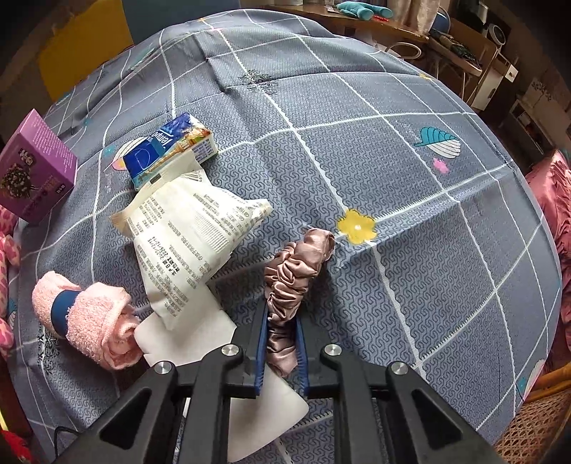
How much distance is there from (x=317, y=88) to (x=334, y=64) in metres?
0.085

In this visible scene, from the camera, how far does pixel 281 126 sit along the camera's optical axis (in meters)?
0.173

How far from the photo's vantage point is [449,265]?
0.128 m

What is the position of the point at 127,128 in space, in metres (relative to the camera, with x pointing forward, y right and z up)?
(0.193, -0.190, 0.150)

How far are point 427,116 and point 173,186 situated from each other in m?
0.286

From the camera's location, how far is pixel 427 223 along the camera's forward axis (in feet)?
0.447

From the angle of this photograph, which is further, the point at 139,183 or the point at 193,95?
the point at 193,95

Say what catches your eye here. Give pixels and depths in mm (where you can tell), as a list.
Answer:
- pink satin scrunchie (293, 275): 109 mm
- white printed packet (189, 239): 105 mm
- cloth (410, 178): 154 mm
- white block (187, 334): 101 mm
- rolled pink towel (89, 318)
- purple carton (32, 171)

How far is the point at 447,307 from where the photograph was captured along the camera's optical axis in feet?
0.382

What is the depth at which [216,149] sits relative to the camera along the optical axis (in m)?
0.163

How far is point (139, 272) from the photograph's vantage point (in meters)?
0.133

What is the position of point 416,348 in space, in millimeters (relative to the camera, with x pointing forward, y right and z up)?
(109, 86, -63)

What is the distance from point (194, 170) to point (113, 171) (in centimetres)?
10.8

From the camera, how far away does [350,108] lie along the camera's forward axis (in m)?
0.186

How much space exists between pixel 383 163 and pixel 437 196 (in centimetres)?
5.6

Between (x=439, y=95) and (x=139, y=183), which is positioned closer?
(x=139, y=183)

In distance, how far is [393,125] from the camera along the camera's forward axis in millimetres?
178
